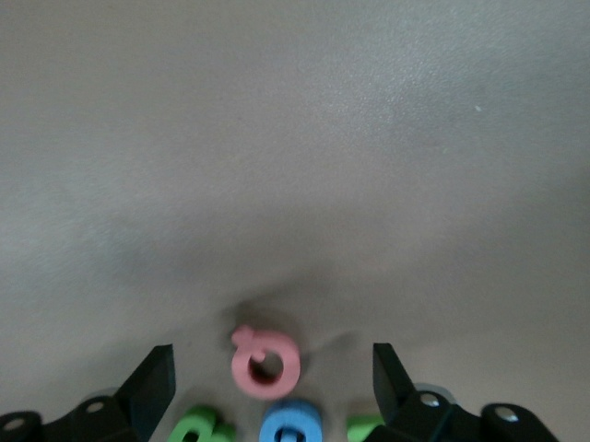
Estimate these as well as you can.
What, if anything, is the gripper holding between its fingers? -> The gripper does not appear to be holding anything.
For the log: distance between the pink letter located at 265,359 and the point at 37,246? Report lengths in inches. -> 4.9 in
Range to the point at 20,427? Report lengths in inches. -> 3.8 in
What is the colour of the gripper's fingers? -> The gripper's fingers are black.
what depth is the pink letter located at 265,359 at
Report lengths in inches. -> 6.9 in
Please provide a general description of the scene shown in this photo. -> The photo shows a plain, grey surface with soft shadows across it. A few brightly coloured pieces, which resemble toy letters or numbers, lie near the bottom edge, and some of them are only partly in view. Two black gripper fingers extend into the frame from the lower left and lower right.
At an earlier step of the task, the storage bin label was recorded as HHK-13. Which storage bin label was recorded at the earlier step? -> The recorded storage bin label was HHK-13.
